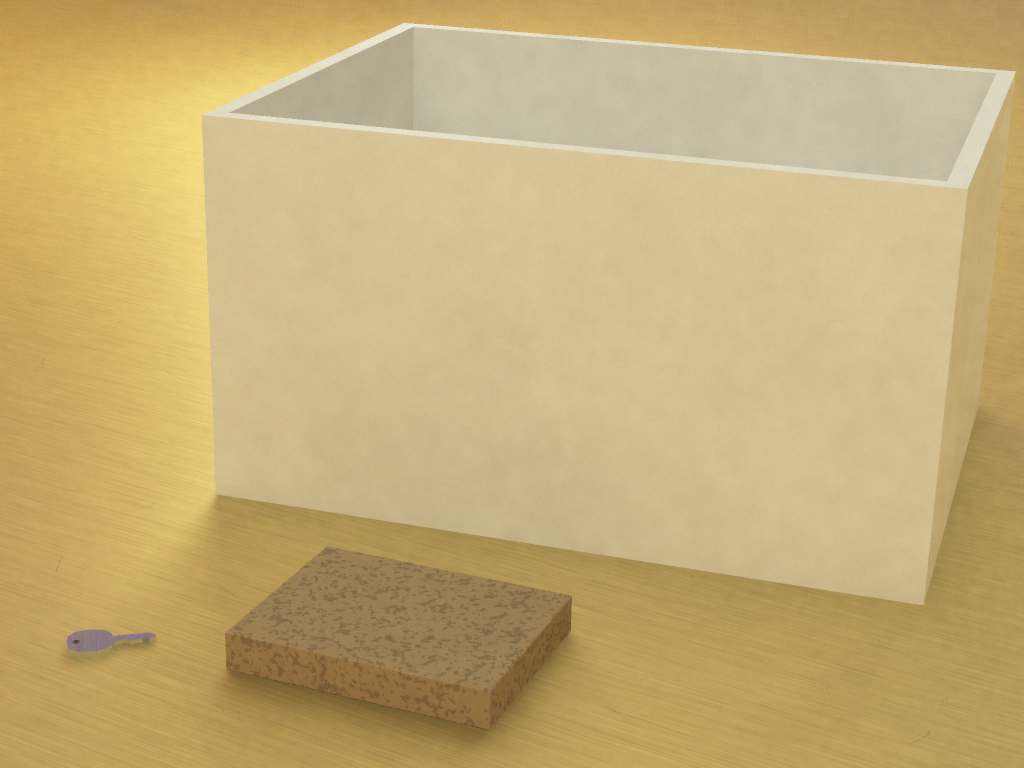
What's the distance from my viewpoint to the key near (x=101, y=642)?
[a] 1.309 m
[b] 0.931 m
b
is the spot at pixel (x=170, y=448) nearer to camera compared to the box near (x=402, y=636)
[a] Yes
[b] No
b
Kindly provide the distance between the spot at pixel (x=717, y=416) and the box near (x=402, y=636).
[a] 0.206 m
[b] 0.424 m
a
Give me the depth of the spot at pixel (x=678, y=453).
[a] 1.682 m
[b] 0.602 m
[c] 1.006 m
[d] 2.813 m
c
